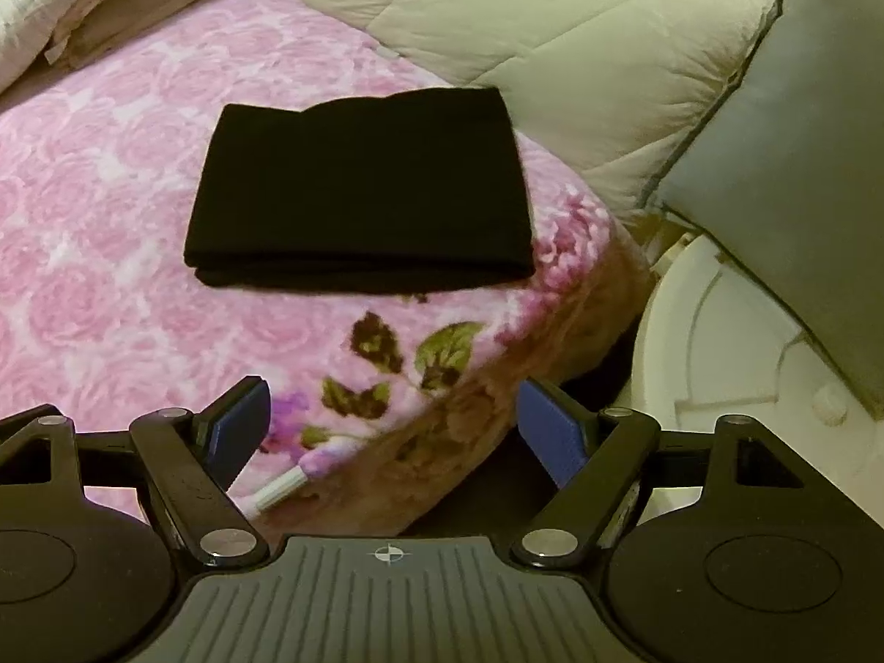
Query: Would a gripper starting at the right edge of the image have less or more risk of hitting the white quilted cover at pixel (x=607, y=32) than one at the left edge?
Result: More
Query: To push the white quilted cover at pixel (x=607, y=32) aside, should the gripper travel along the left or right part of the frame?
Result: Right
